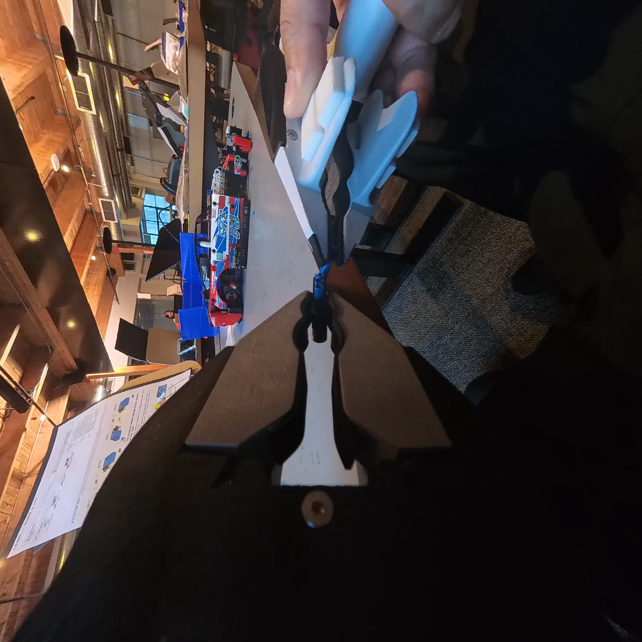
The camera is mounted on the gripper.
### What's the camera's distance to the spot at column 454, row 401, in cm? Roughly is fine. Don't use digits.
Eight centimetres

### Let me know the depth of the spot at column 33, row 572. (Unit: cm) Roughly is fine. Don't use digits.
Four hundred twenty-seven centimetres

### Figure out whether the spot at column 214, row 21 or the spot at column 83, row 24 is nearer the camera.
The spot at column 214, row 21

